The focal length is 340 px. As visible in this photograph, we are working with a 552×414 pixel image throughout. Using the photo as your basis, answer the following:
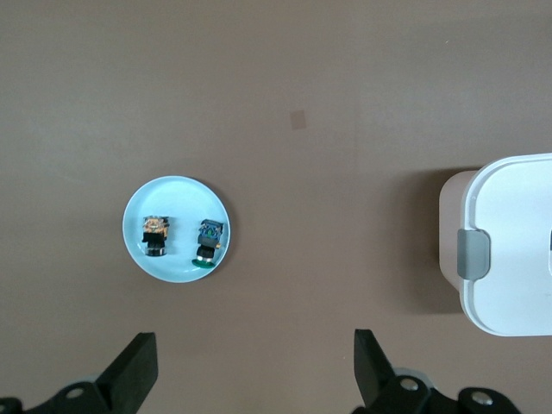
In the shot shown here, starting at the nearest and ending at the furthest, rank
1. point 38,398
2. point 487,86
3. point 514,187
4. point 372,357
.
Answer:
1. point 372,357
2. point 514,187
3. point 487,86
4. point 38,398

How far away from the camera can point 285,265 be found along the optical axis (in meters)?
0.589

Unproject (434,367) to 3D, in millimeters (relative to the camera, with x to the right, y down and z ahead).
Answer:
(287, 290, 611)

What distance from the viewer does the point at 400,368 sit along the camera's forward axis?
591 mm

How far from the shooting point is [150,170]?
1.869 feet

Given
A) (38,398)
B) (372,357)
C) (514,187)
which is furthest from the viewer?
(38,398)

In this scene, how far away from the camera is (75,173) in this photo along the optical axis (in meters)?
0.574

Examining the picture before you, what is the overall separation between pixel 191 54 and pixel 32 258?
18.14 inches

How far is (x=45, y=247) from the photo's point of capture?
23.49 inches

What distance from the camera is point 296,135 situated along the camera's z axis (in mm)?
554

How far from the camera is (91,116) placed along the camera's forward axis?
21.97 inches

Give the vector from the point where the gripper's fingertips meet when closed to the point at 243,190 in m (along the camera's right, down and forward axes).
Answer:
(-0.049, -0.097, 0.406)

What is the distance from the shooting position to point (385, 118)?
1.789 feet

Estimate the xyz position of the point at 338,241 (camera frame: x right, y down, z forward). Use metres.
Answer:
(0.104, 0.052, 0.579)

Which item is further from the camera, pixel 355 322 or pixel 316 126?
pixel 355 322

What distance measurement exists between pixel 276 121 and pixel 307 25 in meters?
0.156

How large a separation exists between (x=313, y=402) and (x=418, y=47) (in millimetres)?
650

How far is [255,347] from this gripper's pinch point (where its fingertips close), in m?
0.489

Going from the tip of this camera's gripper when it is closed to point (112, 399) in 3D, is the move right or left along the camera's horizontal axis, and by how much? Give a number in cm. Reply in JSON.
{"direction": "left", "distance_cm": 4.6}

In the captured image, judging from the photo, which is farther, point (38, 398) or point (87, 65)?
point (38, 398)

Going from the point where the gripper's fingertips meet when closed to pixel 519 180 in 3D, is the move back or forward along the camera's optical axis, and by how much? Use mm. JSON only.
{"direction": "forward", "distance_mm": 242}

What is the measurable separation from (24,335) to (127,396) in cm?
67.8

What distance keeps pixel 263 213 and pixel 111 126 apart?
0.295 m

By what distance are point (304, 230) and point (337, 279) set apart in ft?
0.349

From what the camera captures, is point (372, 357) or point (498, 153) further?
point (498, 153)

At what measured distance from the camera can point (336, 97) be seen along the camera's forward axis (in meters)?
0.543

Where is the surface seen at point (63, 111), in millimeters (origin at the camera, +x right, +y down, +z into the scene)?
(-363, -167, 558)
